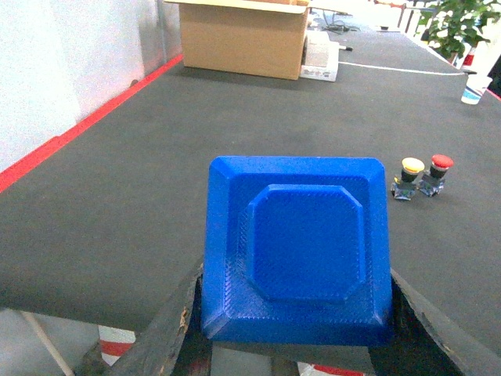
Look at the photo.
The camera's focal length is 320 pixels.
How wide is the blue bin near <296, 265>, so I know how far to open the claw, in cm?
4.4cm

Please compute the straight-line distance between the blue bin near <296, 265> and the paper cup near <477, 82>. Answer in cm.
135.1cm

